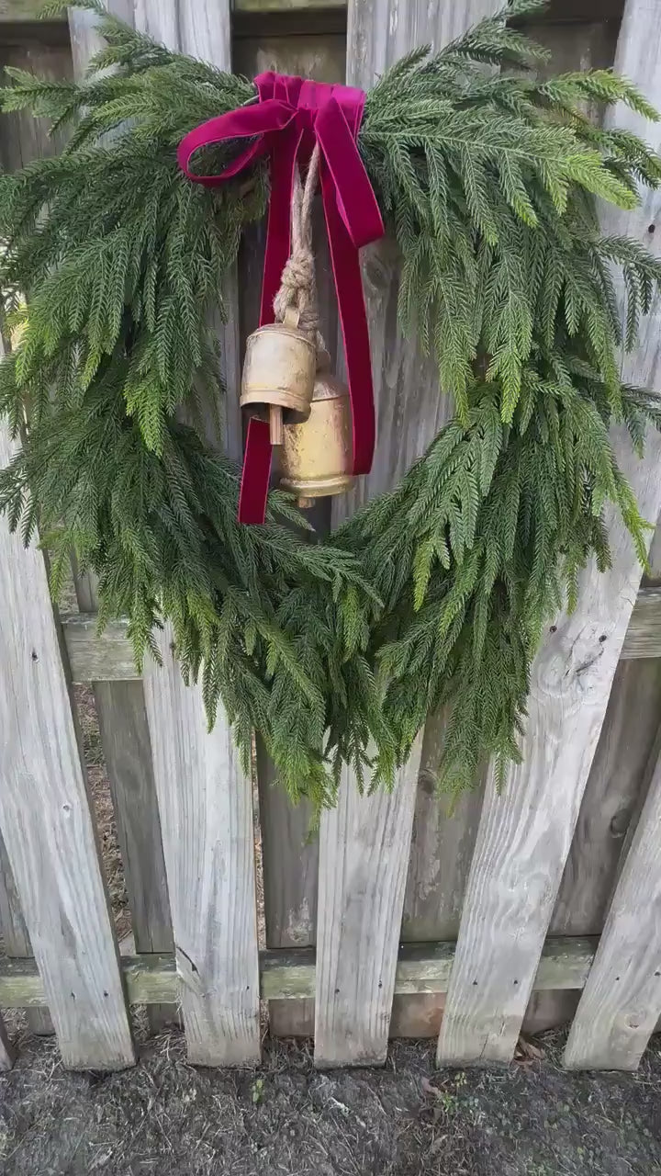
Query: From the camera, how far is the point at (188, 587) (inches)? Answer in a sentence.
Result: The distance between the lens and the point at (188, 587) is 32.0 in.
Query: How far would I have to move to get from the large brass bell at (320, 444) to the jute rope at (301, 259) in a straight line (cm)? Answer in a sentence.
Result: In the real scene, the large brass bell at (320, 444) and the jute rope at (301, 259) are separated by 14.8 cm, point to point.
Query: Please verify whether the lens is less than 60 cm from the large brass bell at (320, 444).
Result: No.
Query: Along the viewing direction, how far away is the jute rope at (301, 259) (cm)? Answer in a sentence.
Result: In this image, the depth of the jute rope at (301, 259) is roughly 70.9 cm.
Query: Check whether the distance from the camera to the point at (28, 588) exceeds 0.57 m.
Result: Yes.
